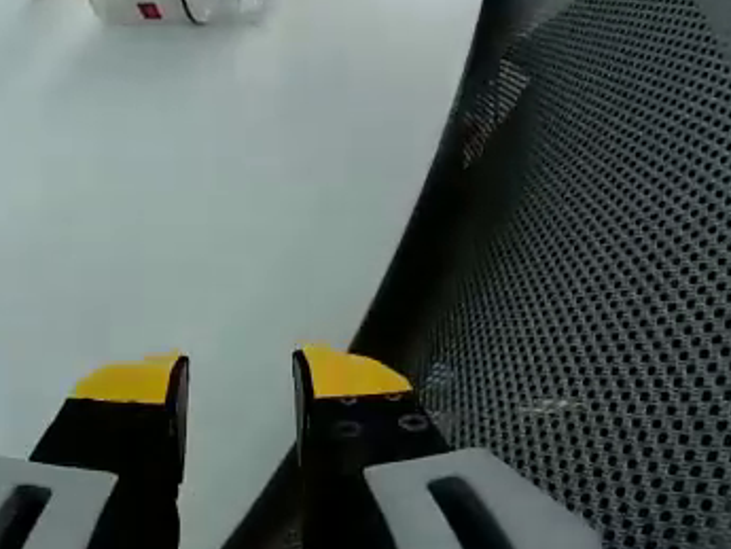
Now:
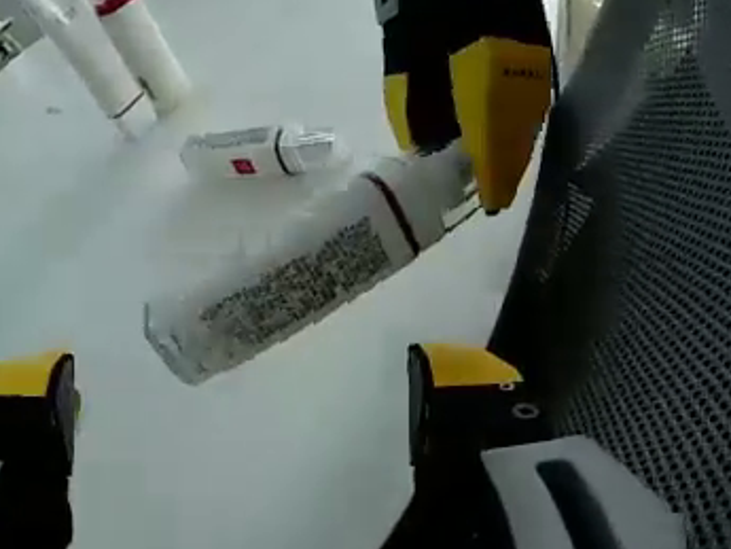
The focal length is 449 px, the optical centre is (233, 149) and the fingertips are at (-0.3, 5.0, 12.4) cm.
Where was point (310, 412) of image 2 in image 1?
[218, 276]
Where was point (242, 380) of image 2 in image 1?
[147, 240]
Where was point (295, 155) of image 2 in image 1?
[202, 6]
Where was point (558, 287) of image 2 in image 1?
[486, 165]
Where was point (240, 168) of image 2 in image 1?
[146, 13]
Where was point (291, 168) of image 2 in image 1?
[198, 18]
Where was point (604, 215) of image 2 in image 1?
[541, 98]
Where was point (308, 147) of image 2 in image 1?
out of view
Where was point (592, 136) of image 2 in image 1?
[531, 16]
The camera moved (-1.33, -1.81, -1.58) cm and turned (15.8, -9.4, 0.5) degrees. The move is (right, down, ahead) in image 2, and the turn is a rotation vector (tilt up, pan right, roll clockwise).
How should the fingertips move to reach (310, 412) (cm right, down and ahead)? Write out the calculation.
Same point in image 1: (218, 276)
Lens distortion: too large to triangulate
Depth ≈ 17.8 cm
Right of the camera ≈ 3.5 cm
Down from the camera ≈ 12.0 cm
Offset = (right, down, depth) - fingertips = (3.5, 12.0, 17.8) - (-0.3, 5.0, 12.4) = (3.8, 7.0, 5.4) cm
Between the fingers? no
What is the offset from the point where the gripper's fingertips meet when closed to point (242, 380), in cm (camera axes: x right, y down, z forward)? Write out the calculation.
Same point in image 1: (147, 240)
Lens distortion: too large to triangulate
Depth ≈ 20.5 cm
Right of the camera ≈ 0.5 cm
Down from the camera ≈ 11.7 cm
Offset = (right, down, depth) - fingertips = (0.5, 11.7, 20.5) - (-0.3, 5.0, 12.4) = (0.8, 6.7, 8.1) cm
Between the fingers? no
